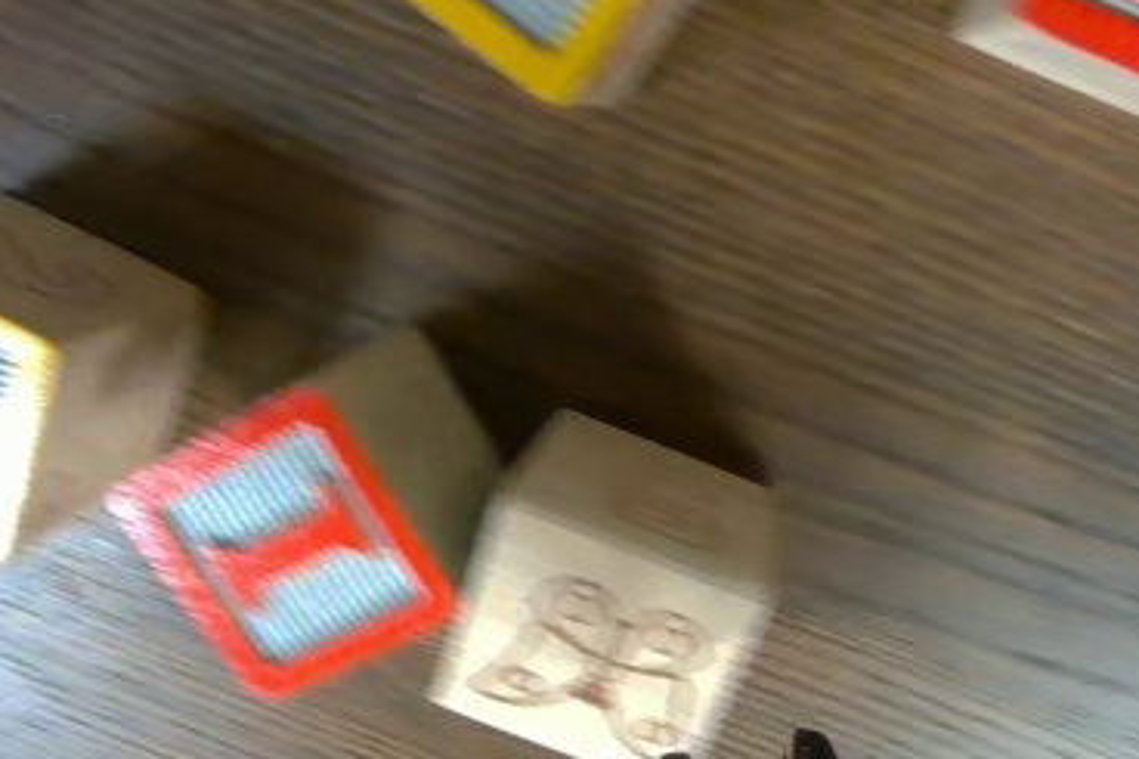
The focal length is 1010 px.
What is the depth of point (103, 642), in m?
0.152
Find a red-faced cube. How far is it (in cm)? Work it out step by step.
Pixel: (304, 515)
Opposite edges: (187, 608), (485, 438)
Apparent size = √((485 − 187)² + (608 − 438)²) = 343 px
Actual size ≈ 4.0 cm
Distance = focal length × actual size / apparent size = 1010 × 4.0 / 343 = 11.8 cm
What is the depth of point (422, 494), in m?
0.113
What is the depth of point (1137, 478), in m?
0.132
